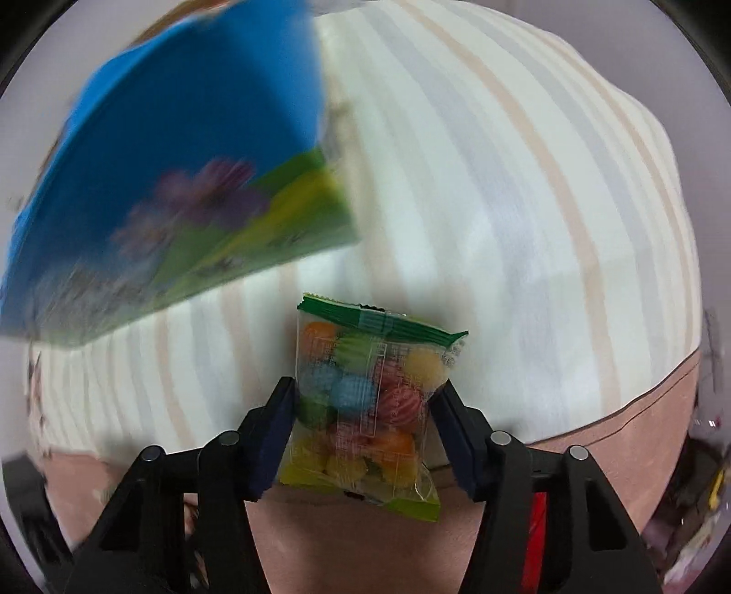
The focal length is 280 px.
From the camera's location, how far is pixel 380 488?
93 mm

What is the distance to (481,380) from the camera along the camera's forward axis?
108 millimetres

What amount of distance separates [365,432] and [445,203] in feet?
0.330

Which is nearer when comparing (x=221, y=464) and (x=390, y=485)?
(x=221, y=464)

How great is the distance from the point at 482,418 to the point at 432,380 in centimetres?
2.2

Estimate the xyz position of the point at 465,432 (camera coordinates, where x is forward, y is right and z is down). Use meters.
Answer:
(0.077, 0.032, 0.038)

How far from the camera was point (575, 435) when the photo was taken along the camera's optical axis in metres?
0.094

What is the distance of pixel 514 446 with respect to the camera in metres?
0.068

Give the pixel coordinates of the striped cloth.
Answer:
(503, 205)

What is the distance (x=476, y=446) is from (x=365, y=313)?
0.054 metres

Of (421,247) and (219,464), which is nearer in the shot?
(219,464)

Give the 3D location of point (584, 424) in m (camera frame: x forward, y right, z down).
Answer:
(0.093, 0.104, 0.054)

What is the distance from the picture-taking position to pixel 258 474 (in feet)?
0.221

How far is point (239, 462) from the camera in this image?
6.9 centimetres

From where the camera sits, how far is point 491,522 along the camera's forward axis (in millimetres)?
45

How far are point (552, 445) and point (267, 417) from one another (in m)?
0.121

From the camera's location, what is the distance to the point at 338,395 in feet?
0.306
